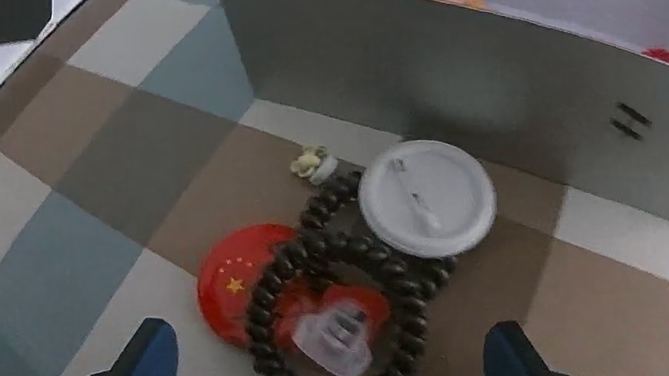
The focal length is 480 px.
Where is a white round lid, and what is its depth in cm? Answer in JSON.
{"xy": [425, 196], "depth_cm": 14.4}
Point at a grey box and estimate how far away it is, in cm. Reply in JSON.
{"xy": [540, 81], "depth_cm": 12.2}
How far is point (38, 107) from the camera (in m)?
0.214
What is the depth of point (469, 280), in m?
0.141
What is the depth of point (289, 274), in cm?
13.1
